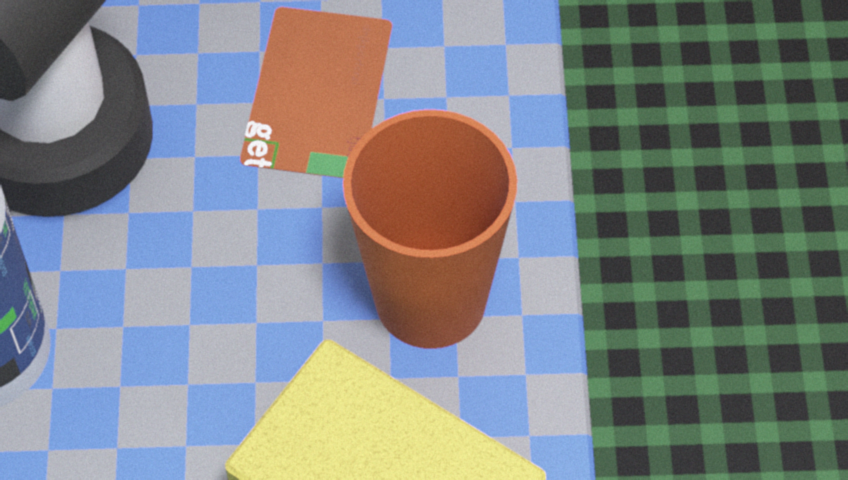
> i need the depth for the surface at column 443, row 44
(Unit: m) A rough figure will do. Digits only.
0.94
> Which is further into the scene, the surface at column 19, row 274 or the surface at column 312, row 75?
surface at column 312, row 75
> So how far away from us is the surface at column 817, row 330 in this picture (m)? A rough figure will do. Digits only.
1.59
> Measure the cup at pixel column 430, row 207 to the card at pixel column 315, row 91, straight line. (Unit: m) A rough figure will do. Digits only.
0.10
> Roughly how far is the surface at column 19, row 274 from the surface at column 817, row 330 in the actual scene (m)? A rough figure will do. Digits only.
0.91
